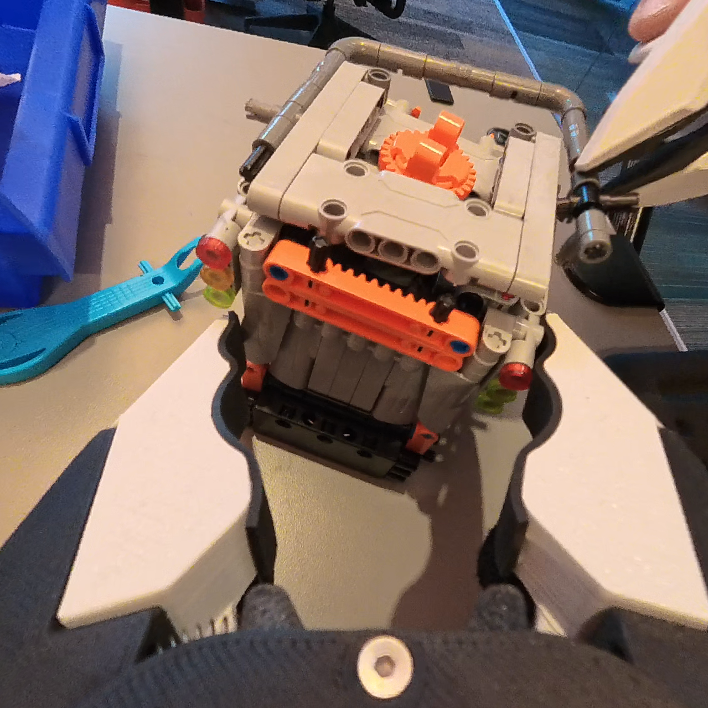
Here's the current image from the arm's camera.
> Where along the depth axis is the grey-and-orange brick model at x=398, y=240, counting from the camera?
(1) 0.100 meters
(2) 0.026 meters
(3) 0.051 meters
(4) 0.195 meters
(1)
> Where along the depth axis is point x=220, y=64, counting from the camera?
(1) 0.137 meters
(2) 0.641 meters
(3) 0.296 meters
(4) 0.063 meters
(3)
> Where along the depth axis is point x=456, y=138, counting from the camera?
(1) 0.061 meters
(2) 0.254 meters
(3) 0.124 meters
(3)
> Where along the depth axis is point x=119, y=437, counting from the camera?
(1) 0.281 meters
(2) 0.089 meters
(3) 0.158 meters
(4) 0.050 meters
(2)
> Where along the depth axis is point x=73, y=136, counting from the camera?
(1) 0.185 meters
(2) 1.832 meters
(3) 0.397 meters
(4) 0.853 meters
(1)
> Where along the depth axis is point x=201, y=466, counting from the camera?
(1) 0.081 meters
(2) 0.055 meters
(1)
